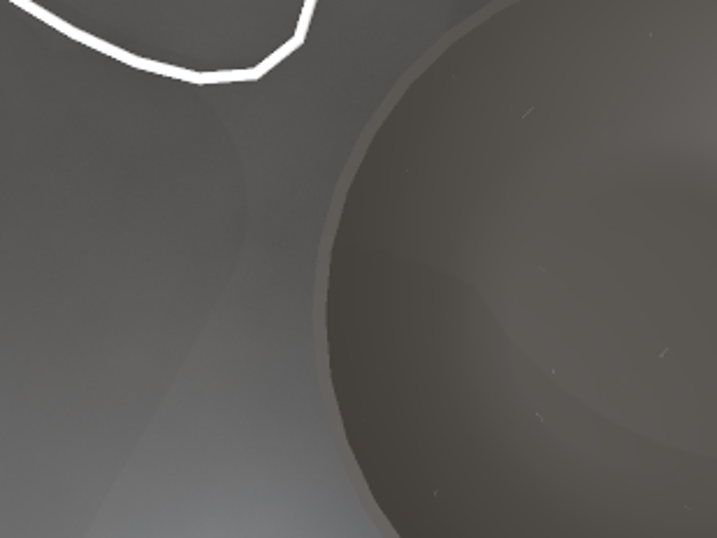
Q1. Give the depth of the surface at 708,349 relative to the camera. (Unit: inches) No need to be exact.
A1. 9 inches.

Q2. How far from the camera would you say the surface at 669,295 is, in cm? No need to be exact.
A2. 22 centimetres.

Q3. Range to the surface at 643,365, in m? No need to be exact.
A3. 0.22 metres.

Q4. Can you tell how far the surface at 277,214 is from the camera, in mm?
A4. 229 millimetres.

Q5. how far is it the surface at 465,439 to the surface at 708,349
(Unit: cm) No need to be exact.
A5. 7 centimetres.

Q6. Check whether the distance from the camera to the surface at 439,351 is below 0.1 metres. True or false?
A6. False.

